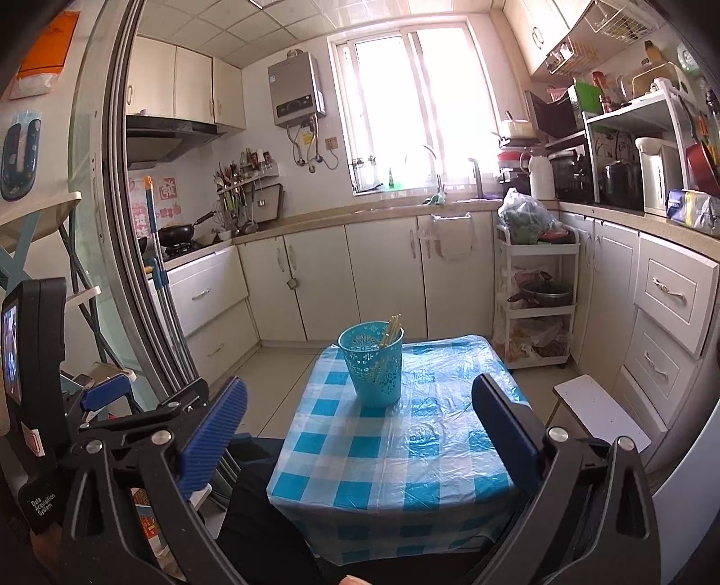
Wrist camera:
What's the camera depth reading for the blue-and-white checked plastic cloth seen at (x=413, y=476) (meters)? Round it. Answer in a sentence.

The camera is 0.38 m from the blue-and-white checked plastic cloth seen at (x=413, y=476).

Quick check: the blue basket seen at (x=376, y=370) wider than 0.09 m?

Yes

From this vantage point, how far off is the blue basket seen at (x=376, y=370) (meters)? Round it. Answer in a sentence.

The depth is 0.52 m.

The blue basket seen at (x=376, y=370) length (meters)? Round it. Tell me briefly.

0.19 m.

